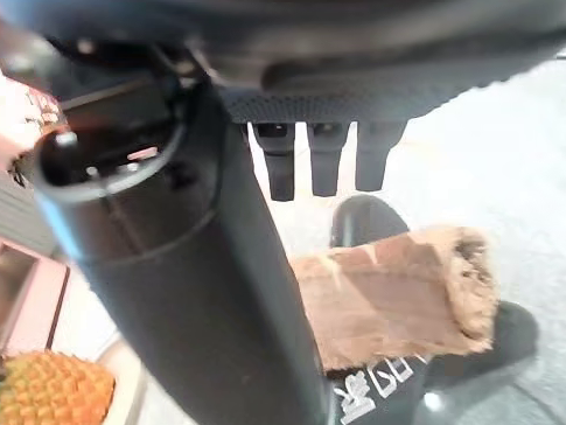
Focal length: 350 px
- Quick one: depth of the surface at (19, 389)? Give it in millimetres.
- ~383mm
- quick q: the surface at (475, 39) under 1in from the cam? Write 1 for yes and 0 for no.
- 0
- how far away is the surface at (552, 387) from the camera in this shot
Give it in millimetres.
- ~400mm
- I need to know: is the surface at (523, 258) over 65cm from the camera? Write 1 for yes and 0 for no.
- 0
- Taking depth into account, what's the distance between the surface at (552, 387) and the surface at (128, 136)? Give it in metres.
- ~0.528m
